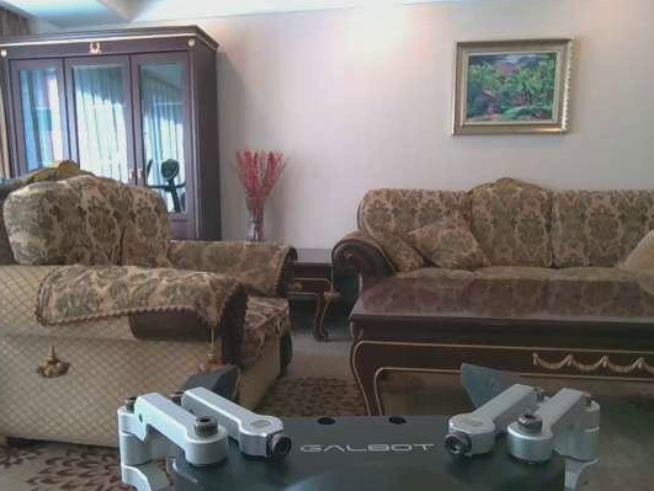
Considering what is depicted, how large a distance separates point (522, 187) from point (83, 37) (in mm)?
3238

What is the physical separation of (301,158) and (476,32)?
152.9cm

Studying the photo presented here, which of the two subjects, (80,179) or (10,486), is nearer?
(10,486)

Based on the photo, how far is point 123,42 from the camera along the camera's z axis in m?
3.415

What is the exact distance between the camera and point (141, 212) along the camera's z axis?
221.6cm

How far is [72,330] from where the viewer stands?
4.798 ft

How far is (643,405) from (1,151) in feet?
14.436

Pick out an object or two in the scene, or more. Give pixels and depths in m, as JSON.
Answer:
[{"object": "table", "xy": [546, 325], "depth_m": 1.553}]

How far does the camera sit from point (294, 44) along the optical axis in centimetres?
366.8

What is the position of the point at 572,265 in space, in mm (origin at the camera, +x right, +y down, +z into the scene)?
(1599, 130, 3155)

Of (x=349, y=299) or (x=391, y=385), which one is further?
(x=349, y=299)

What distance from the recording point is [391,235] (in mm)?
2970

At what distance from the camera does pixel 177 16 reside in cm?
376.8

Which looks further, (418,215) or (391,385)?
(418,215)

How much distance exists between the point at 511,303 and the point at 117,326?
1360 mm

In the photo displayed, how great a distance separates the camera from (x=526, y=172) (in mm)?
3506

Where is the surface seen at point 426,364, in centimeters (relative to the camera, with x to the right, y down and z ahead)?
(34.1, 41.0, 164.5)

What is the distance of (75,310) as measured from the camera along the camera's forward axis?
1.431 m
